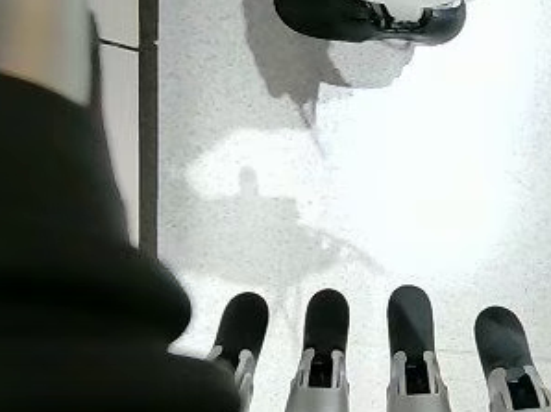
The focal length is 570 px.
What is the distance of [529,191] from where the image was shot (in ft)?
1.82

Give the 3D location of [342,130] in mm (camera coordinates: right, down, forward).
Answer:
(69, -77, 579)

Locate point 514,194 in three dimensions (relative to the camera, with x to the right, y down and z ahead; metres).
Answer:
(0.240, -0.011, 0.557)

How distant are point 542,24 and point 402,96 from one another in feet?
0.49

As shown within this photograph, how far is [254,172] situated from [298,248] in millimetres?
91

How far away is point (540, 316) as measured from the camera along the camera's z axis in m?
0.57

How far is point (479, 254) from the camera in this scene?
57.1cm

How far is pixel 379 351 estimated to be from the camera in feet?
1.98

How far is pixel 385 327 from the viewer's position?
1.961 ft

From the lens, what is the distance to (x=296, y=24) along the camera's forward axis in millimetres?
551

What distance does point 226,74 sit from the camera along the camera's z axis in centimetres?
59.3

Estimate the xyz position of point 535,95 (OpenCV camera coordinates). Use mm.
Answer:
(254, -109, 542)

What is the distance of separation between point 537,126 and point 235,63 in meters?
0.31

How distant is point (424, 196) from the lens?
22.56 inches

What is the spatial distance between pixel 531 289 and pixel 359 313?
0.18 m

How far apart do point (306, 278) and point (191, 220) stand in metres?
0.13

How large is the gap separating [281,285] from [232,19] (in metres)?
0.28

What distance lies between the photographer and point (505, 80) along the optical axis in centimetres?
54.5
